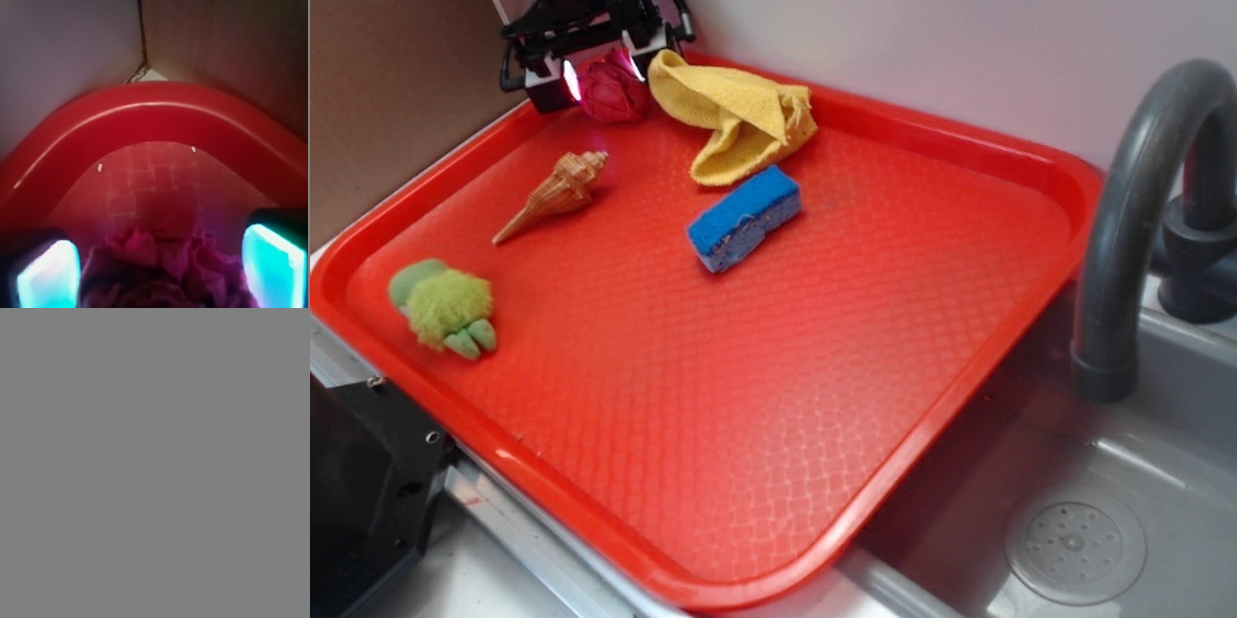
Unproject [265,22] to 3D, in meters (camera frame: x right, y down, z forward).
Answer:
(0.026, -0.031, 0.046)

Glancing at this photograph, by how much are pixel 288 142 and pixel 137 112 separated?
0.053 meters

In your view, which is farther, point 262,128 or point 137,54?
point 137,54

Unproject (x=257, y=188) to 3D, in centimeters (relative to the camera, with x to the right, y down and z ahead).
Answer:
(4.0, 1.4, 8.1)

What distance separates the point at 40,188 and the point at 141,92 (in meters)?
0.049

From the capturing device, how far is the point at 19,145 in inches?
2.81

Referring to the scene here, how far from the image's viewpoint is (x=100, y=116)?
7.4cm

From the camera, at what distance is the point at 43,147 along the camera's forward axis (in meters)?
0.069

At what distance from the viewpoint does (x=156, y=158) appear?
0.281 ft

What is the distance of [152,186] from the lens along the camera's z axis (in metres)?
0.083

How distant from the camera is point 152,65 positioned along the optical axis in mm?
96

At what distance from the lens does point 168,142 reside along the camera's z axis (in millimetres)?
87

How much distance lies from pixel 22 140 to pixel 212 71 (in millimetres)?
70

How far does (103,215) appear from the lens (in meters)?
0.080

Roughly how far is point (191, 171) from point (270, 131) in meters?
0.032

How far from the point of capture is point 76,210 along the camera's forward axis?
8.1 cm

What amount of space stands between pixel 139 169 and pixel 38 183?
0.119 ft

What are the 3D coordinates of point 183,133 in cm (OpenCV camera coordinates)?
(1.2, -0.8, 8.3)

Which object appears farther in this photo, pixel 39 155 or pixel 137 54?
pixel 137 54

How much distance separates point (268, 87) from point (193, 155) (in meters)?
0.036
